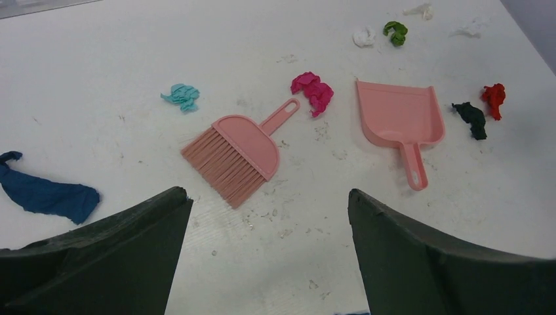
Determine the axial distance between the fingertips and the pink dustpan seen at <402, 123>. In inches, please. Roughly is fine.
11 inches
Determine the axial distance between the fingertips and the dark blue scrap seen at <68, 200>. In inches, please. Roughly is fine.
4 inches
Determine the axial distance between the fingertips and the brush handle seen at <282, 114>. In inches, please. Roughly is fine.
10 inches
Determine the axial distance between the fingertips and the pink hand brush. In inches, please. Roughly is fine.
8 inches
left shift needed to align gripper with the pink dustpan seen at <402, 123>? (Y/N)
N
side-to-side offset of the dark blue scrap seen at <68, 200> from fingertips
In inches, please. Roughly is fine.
11 inches to the left
